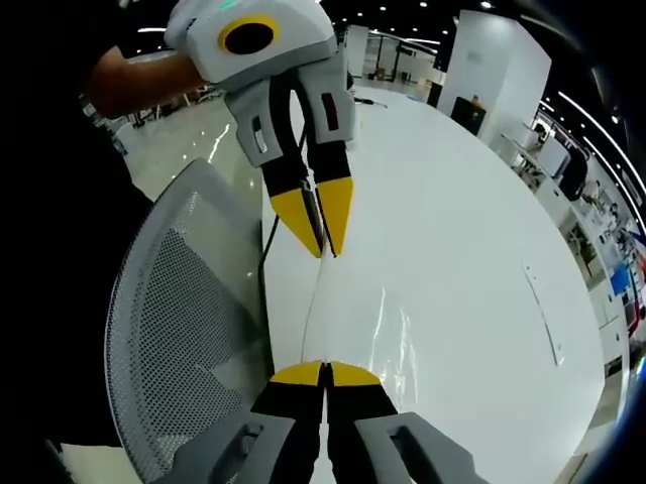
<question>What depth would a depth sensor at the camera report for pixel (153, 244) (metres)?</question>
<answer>Pixel (153, 244) has a depth from the camera of 0.176 m.</answer>
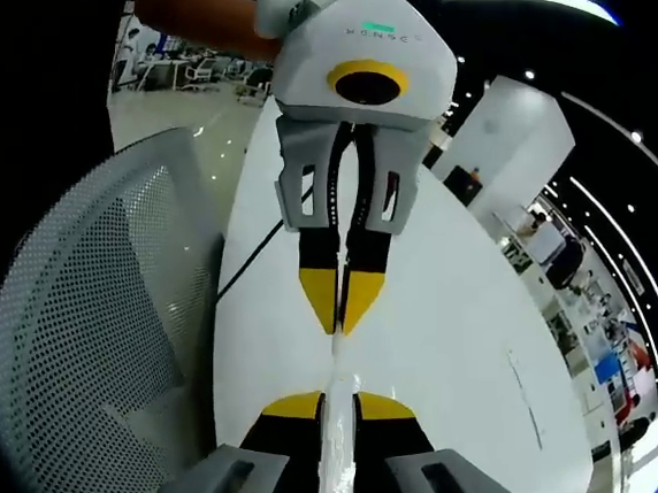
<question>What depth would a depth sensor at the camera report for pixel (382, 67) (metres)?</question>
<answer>Pixel (382, 67) has a depth from the camera of 0.069 m.</answer>
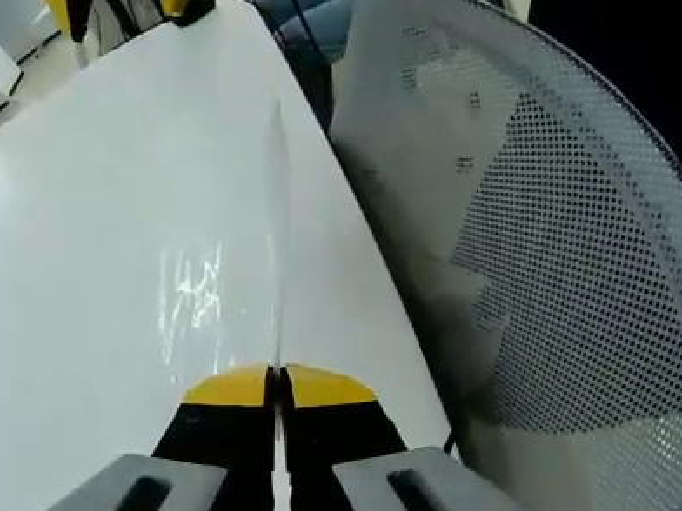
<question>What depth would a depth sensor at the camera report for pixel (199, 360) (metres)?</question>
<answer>Pixel (199, 360) has a depth from the camera of 0.275 m.</answer>
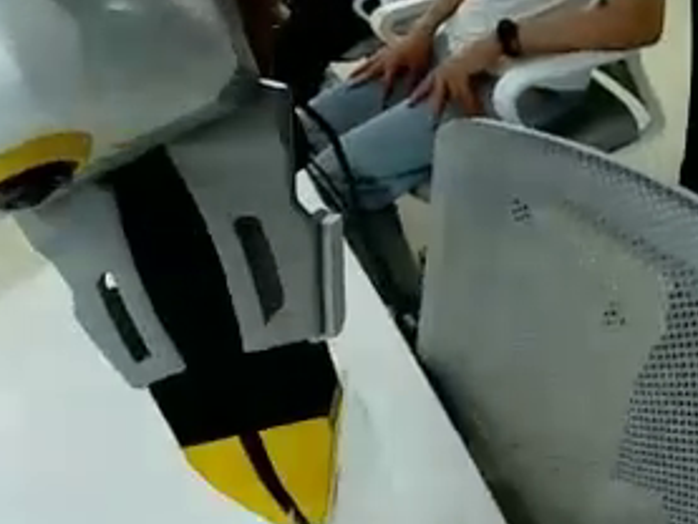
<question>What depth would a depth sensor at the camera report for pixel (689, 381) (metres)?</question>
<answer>Pixel (689, 381) has a depth from the camera of 0.183 m.</answer>
